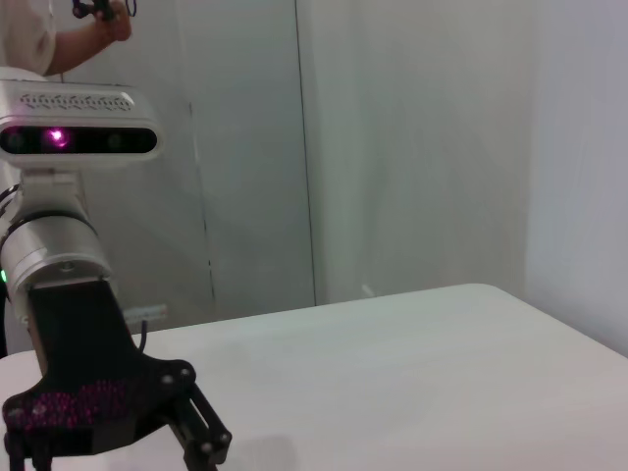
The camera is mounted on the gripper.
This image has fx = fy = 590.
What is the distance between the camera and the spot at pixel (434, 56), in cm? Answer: Around 110.9 cm.
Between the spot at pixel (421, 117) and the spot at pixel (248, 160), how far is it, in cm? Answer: The distance is about 88.3 cm.
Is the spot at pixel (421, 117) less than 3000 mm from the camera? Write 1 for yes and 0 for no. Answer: 1
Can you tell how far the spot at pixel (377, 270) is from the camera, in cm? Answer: Looks like 152.9 cm.
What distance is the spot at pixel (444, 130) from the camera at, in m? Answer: Its depth is about 1.110 m.
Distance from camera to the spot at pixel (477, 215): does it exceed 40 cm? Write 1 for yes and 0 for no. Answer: 1
